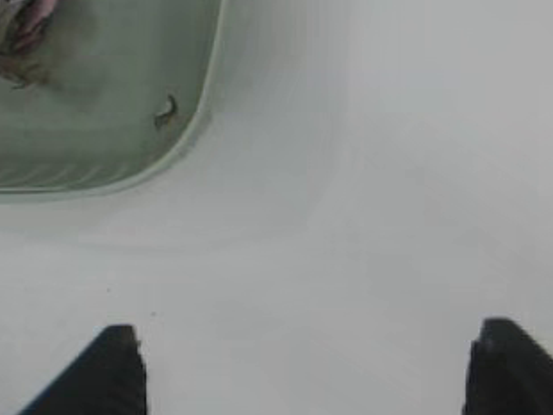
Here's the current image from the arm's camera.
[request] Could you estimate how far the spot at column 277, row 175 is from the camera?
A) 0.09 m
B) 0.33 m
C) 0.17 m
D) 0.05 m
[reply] B
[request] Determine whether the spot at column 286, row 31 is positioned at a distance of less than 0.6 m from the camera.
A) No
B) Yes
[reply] B
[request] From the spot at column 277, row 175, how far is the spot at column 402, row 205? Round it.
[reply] 0.05 m
